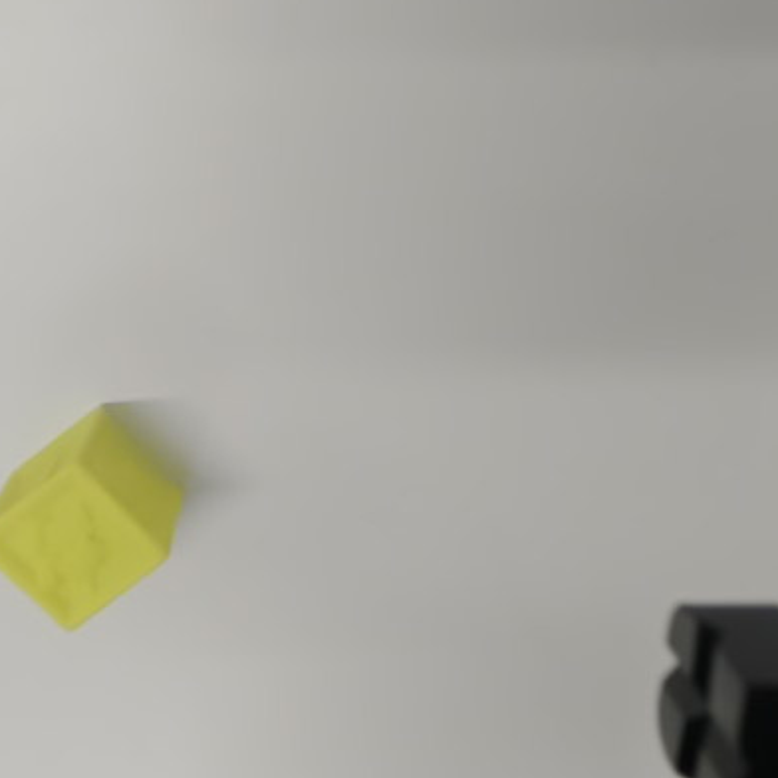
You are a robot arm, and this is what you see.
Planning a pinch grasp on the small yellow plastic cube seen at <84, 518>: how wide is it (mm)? The small yellow plastic cube seen at <84, 518> is roughly 82mm across.
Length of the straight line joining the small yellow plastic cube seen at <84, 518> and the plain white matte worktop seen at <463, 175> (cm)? The distance separating the small yellow plastic cube seen at <84, 518> and the plain white matte worktop seen at <463, 175> is roughly 19.5cm.
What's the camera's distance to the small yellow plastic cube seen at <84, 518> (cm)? The small yellow plastic cube seen at <84, 518> appears at a camera distance of 38.3cm.
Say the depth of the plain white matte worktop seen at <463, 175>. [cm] Along the camera's viewing axis, the plain white matte worktop seen at <463, 175> is 38.4cm out.
